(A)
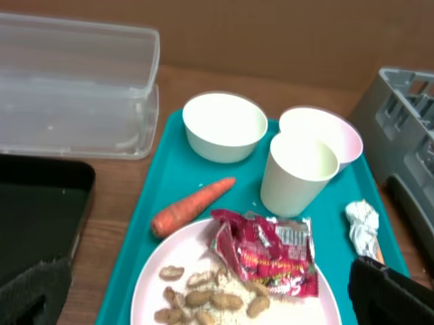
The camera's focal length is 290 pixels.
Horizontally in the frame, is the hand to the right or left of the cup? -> left
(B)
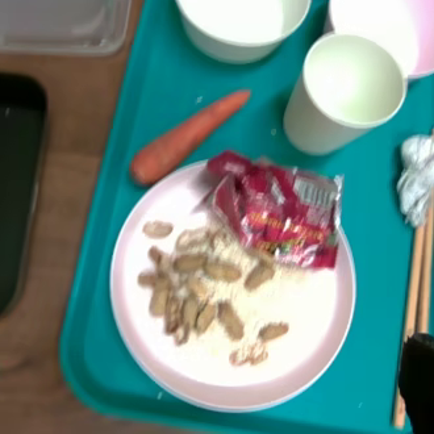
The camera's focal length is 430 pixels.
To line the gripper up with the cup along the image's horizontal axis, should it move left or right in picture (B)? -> right
